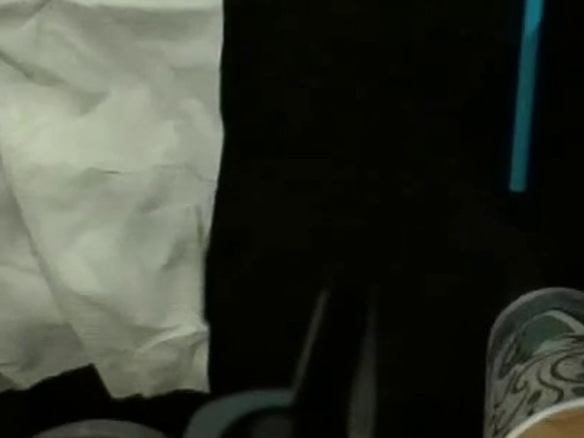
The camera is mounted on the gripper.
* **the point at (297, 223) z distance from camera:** 45.6 cm.
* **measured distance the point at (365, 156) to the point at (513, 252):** 7.8 cm.
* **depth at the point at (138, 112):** 43.6 cm.
